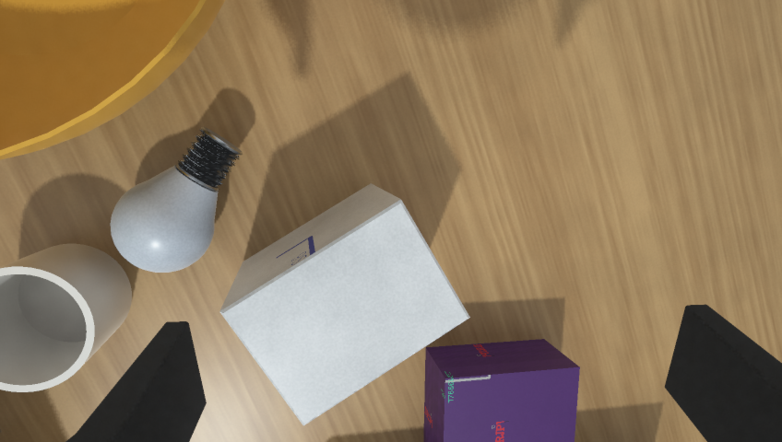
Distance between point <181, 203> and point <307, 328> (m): 0.062 m
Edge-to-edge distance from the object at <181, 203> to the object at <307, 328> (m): 0.014 m
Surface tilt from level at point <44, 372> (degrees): 90 degrees
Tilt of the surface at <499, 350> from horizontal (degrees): 90 degrees
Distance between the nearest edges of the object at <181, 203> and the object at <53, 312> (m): 0.011 m
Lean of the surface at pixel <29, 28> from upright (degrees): 90 degrees
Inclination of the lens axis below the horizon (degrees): 76 degrees
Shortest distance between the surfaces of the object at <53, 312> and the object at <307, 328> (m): 0.043 m
